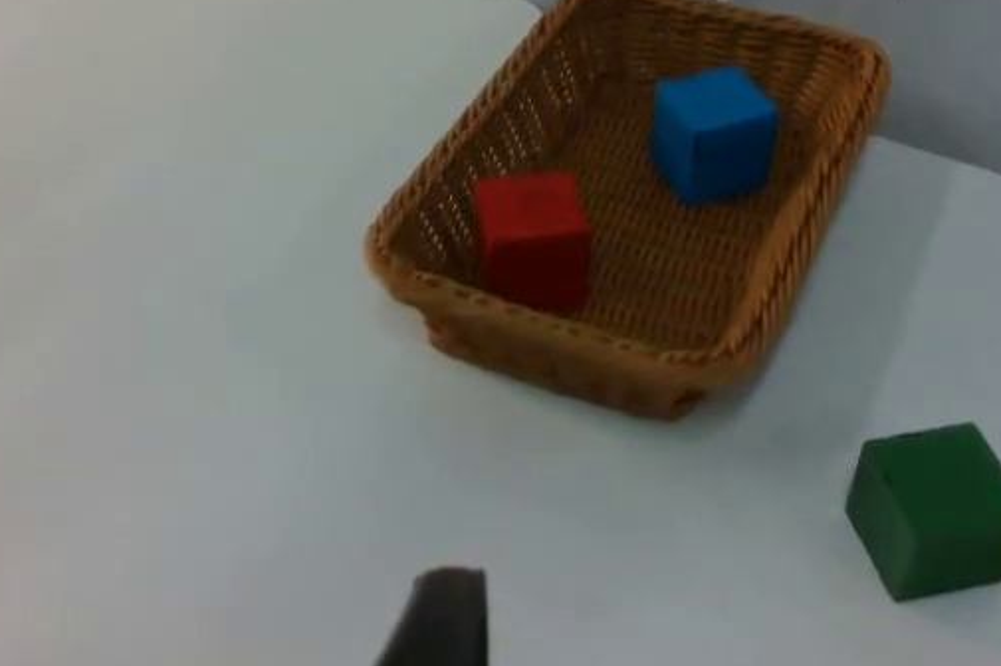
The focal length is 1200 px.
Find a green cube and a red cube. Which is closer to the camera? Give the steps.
Green cube: at (940, 516), depth ≈ 47.5 cm
Red cube: at (534, 228), depth ≈ 57.8 cm
Depths: 47.5 < 57.8
Closer to the camera: green cube
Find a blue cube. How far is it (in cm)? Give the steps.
Location: (714, 135)
Edges: (715, 70), (715, 199)
Apparent size = 199 - 70 = 129 px
Physical size ≈ 7.0 cm
Distance = focal length * physical size / apparent size = 1200 * 7.0 / 129 = 65.1 cm
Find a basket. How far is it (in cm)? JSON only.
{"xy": [692, 284], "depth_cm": 62.2}
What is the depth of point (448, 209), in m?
0.621
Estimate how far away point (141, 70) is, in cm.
79.3
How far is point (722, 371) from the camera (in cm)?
50.9
